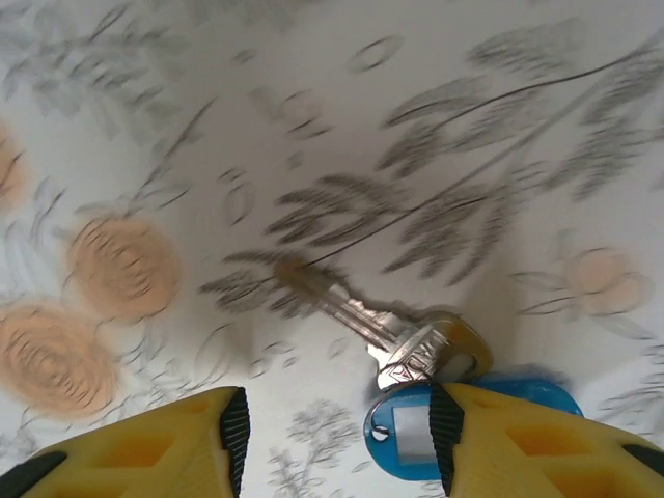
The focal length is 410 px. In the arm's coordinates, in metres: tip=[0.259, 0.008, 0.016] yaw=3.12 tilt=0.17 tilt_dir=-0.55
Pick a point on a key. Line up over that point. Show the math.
Key: pixel (348, 307)
Where the gripper would land: (343, 384)
Offset right in the picture ≈ 0.002 m
Offset up in the picture ≈ 0.021 m
Picture right, in the arm's axes = (cos(yaw), sin(yaw)) = (cos(3.12), sin(3.12)) = (-1.000, 0.022)
Picture up, in the arm's axes = (-sin(yaw), cos(yaw)) = (-0.022, -1.000)
Move = offset right × picture right + offset up × picture up = 0.002 × (-1.000, 0.022) + 0.021 × (-0.022, -1.000) = (-0.002, -0.021) m
Goal = tip + move = (0.259, 0.008) + (-0.002, -0.021) = (0.257, -0.013) m
Distance to move = √((-0.002)² + (-0.021)²) = 0.021 m
Lined up to begin with (within 0.02 m)? 0.021 ≥ 0.02, so no
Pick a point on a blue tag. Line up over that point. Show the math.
Blue tag: pixel (410, 436)
Where the gripper would land: (343, 384)
Offset right in the picture ≈ 0.017 m
Offset up in the picture ≈ -0.013 m
Picture right, in the arm's axes = (cos(yaw), sin(yaw)) = (cos(3.12), sin(3.12)) = (-1.000, 0.022)
Picture up, in the arm's axes = (-sin(yaw), cos(yaw)) = (-0.022, -1.000)
Move = offset right × picture right + offset up × picture up = 0.017 × (-1.000, 0.022) + (-0.013) × (-0.022, -1.000) = (-0.017, 0.013) m
Goal = tip + move = (0.259, 0.008) + (-0.017, 0.013) = (0.242, 0.021) m
Distance to move = √((-0.017)² + 0.013²) = 0.021 m
Lined up to begin with (within 0.02 m)? 0.021 ≥ 0.02, so no
